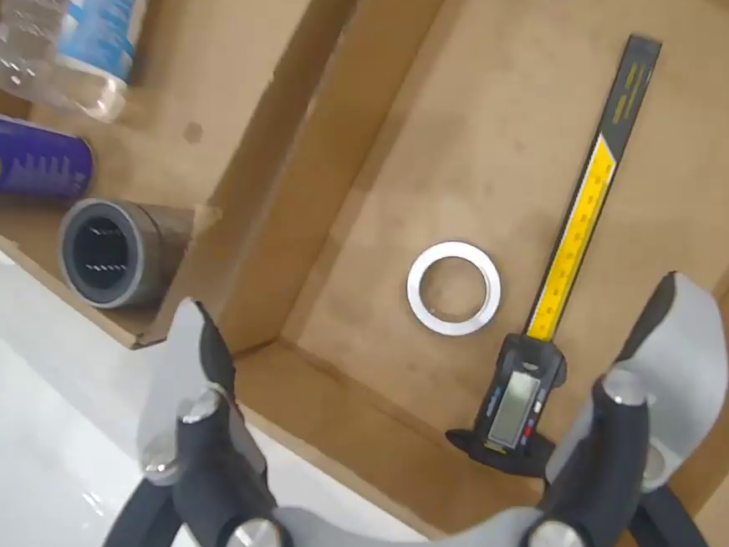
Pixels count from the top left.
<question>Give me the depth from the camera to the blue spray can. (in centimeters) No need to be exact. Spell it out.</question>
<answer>Twenty centimetres</answer>
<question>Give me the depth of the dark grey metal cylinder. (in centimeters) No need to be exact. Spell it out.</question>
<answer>Nineteen centimetres</answer>
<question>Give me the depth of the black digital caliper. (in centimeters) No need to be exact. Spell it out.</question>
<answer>Twenty centimetres</answer>
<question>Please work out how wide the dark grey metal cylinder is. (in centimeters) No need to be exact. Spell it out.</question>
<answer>Six centimetres</answer>
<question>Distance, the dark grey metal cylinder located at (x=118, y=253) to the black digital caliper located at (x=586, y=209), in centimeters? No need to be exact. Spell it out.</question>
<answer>Twenty-four centimetres</answer>
